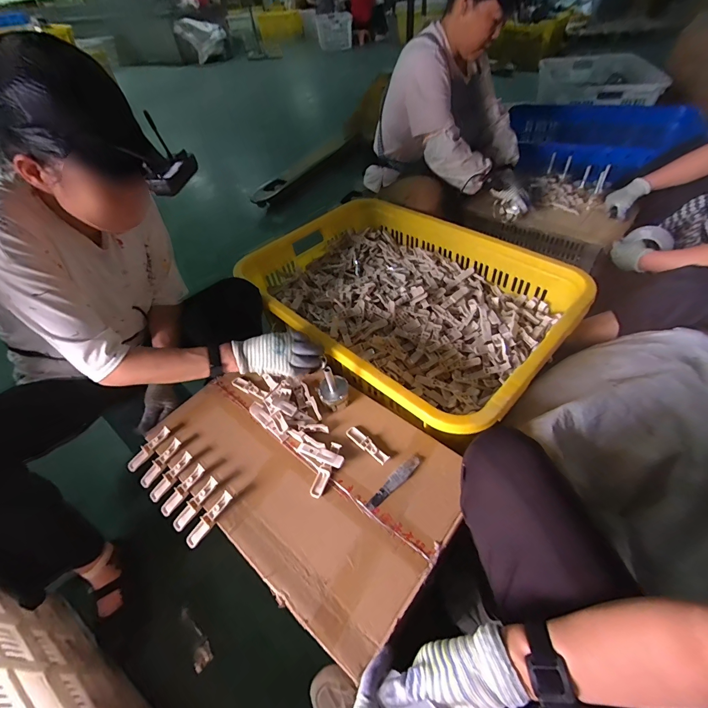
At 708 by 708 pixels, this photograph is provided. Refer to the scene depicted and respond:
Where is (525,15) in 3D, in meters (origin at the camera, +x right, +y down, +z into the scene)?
(0.510, -1.006, 1.065)

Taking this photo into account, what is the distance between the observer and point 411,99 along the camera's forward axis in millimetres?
1151

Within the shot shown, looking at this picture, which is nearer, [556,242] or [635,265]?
[635,265]

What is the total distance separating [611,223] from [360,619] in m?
1.400

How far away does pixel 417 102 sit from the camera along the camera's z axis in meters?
1.135

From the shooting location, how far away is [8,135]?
0.520m

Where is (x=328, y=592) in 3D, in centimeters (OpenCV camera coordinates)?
(-3.8, 35.6, 53.3)

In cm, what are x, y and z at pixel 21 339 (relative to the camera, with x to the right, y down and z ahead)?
(-73.6, -3.3, 79.2)

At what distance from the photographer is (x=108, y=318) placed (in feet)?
2.456

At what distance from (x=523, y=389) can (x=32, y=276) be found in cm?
89.8

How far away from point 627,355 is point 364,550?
768 mm

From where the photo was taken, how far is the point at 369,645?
1.595ft

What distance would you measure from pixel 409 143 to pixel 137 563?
1.530 m

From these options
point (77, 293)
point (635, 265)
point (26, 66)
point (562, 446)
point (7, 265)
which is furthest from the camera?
point (635, 265)

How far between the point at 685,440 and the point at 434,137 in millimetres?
1059

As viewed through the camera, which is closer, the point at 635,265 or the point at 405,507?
the point at 405,507

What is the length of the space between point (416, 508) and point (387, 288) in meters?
0.648

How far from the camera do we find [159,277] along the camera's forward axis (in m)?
0.861

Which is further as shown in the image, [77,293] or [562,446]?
[562,446]

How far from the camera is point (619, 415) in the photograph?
77.6cm

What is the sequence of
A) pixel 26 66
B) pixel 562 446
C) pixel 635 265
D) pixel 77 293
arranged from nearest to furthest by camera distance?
pixel 26 66 < pixel 77 293 < pixel 562 446 < pixel 635 265

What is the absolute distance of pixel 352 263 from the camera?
1.181m

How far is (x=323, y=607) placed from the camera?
52.2 centimetres
